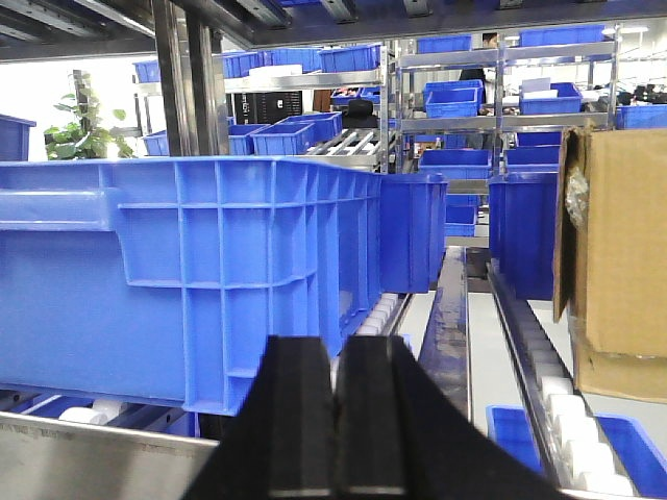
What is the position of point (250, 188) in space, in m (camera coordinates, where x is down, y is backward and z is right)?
(-0.026, -0.324, -0.051)

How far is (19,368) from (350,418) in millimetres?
384

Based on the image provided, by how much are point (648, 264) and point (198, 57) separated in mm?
832

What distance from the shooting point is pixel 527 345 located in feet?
1.73

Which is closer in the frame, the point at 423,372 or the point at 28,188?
the point at 423,372

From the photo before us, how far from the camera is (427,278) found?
741 millimetres

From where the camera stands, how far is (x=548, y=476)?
32.8 cm

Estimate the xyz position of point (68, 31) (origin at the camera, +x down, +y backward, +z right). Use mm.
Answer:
(-425, -1127, -568)

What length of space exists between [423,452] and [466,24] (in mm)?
1030

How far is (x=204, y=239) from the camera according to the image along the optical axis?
33.4 centimetres

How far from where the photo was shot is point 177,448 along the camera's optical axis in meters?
0.28

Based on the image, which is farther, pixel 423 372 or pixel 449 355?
pixel 449 355

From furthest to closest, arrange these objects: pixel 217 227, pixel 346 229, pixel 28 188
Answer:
pixel 346 229, pixel 28 188, pixel 217 227

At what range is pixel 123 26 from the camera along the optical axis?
1.12 meters

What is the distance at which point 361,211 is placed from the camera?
0.58 m

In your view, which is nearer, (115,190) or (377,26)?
(115,190)

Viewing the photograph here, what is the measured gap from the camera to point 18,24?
1.06 m

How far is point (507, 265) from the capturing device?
29.17 inches

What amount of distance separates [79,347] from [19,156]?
3.559 ft

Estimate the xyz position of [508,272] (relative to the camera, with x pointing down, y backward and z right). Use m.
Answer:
(0.063, -0.744, 0.255)

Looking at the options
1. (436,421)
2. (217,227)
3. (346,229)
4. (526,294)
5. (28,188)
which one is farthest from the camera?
(526,294)

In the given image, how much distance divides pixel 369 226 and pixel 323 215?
21.7 cm

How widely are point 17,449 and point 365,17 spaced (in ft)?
3.08
